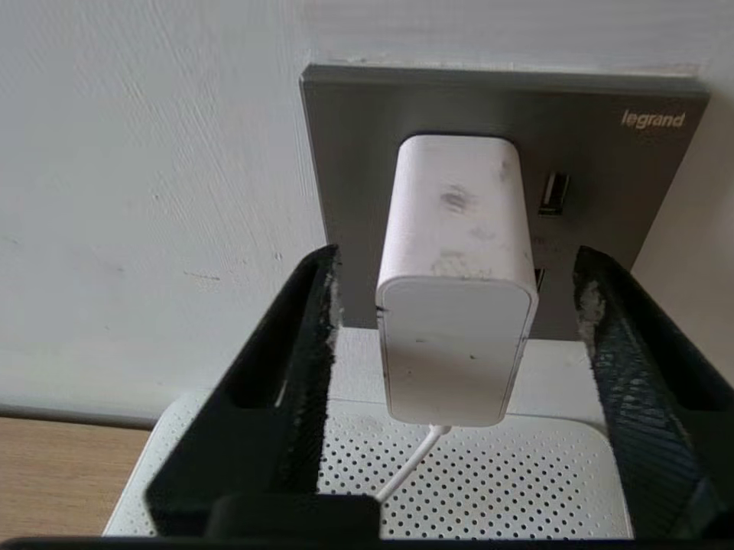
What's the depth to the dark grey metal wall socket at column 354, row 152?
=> ~12.2 cm
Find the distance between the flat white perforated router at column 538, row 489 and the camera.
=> ~20.7 cm
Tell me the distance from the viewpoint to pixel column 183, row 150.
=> ~14.5 cm
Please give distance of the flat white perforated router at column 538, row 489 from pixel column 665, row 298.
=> ~10.5 cm
